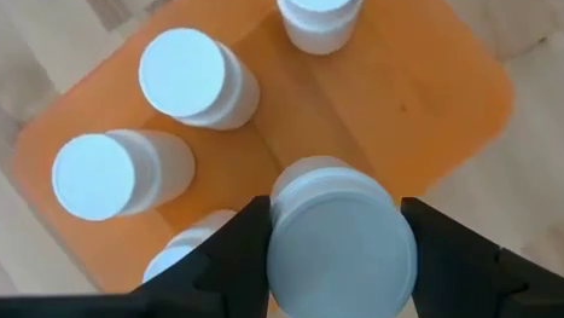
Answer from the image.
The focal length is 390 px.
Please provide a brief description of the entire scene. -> Several white bottles with white lids are seen from above, most of them standing on an orange surface with rounded corners. One of them is positioned between the black jaws of a gripper at the bottom of the view. A pale floor is visible around the orange surface.
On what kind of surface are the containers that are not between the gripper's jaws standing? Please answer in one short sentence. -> They are standing on a flat orange surface with rounded corners.
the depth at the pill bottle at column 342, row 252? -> Around 9.0 cm
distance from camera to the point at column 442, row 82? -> Around 21.6 cm
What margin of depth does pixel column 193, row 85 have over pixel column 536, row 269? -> Around 9.2 cm
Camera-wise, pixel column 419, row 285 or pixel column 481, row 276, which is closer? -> Pixel column 481, row 276
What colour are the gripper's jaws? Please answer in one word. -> Black
